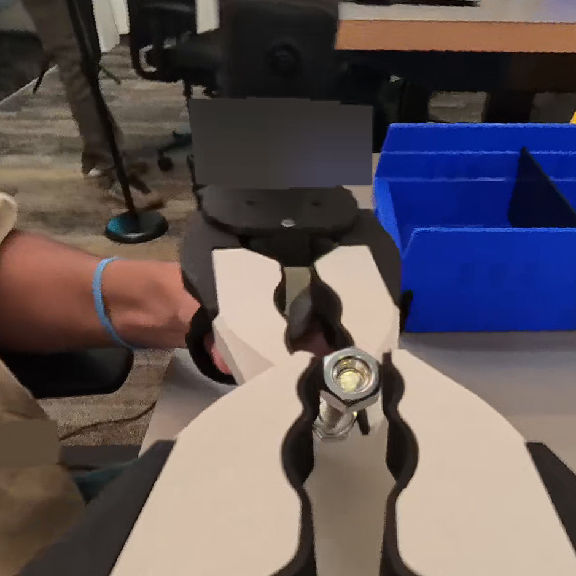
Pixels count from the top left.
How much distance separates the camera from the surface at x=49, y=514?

36.1 centimetres

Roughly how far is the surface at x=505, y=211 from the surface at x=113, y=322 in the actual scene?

41.5 centimetres

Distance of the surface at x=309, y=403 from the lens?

11.3 centimetres

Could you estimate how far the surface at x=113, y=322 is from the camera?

36.9 centimetres

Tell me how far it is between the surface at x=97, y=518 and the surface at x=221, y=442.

2.5 centimetres

